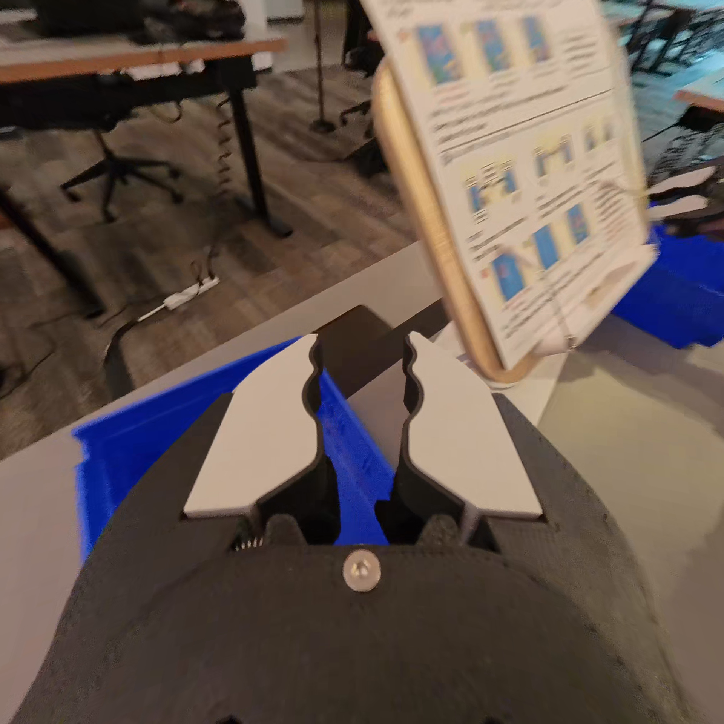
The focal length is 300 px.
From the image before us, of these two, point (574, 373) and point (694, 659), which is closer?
point (694, 659)

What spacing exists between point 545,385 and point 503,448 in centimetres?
41.0

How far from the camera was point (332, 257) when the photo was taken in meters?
1.727

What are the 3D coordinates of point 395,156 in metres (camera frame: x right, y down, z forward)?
(0.019, -0.118, 0.174)

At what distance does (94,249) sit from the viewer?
1658 mm

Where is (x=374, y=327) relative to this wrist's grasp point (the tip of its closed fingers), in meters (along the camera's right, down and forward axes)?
(0.018, -0.044, 0.329)

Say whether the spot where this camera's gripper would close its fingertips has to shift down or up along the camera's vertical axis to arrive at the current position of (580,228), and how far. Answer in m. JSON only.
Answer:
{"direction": "up", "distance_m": 0.109}

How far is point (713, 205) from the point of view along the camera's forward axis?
394 mm

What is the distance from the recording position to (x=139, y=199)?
1.968 meters

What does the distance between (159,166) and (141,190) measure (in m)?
0.203

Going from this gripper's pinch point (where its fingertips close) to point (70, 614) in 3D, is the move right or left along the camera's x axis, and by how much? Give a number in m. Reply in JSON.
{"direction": "left", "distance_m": 0.046}

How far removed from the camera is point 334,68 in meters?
4.026

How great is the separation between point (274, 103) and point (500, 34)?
12.997ft

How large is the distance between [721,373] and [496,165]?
0.525 m

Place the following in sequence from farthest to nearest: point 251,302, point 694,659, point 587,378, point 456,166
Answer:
point 251,302
point 587,378
point 694,659
point 456,166

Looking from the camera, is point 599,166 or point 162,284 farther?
point 162,284

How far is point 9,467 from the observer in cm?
33.0

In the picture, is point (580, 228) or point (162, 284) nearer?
point (580, 228)

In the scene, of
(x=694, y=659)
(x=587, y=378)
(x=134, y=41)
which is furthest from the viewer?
(x=134, y=41)

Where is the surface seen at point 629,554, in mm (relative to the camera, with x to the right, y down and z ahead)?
(48, 35, 54)

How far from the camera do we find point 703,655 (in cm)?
26.8

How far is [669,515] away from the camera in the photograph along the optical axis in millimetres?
333

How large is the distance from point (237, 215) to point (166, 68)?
0.899m

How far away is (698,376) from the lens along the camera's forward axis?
445 mm

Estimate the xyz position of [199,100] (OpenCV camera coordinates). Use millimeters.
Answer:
(-1666, -2681, 3110)

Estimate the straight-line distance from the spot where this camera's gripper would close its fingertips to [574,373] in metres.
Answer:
0.427

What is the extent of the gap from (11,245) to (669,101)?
680.5 centimetres
